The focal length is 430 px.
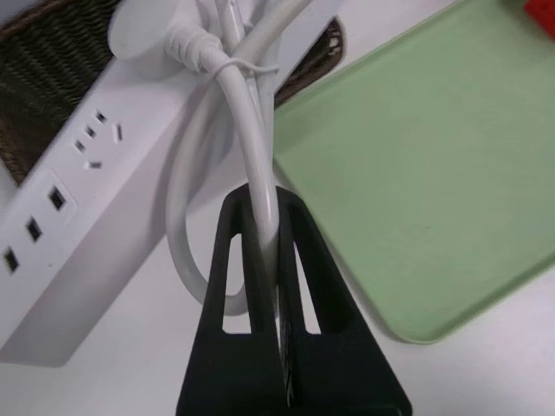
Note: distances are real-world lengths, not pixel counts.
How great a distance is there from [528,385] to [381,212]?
0.193m

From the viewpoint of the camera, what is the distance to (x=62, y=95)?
42.8cm

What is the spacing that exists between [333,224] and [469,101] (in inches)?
7.51

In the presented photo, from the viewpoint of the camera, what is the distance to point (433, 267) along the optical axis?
418 millimetres

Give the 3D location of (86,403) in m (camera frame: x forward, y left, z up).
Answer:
(0.381, 0.181, -0.186)

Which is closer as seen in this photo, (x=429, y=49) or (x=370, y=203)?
(x=370, y=203)

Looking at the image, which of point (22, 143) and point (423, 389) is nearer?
point (22, 143)

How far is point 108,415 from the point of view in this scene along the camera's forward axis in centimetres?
37.9

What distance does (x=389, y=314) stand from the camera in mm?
405

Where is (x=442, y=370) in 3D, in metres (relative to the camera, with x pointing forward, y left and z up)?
(0.395, -0.145, -0.144)

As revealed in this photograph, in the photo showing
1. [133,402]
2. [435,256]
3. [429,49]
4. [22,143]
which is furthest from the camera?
[429,49]

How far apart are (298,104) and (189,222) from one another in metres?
0.169

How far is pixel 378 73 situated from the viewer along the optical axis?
1.541 ft

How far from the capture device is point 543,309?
1.344 feet

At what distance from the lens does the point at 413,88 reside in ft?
1.525

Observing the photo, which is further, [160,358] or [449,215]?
[449,215]

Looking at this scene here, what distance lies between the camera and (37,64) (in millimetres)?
384

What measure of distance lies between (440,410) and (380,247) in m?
0.149

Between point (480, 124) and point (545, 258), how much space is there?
0.141 metres

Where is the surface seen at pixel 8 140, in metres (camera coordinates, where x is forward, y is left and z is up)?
(0.332, 0.225, 0.057)

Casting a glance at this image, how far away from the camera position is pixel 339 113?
458mm

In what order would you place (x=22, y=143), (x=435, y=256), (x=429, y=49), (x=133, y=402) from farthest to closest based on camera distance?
(x=429, y=49) → (x=435, y=256) → (x=133, y=402) → (x=22, y=143)

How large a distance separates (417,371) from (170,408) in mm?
226
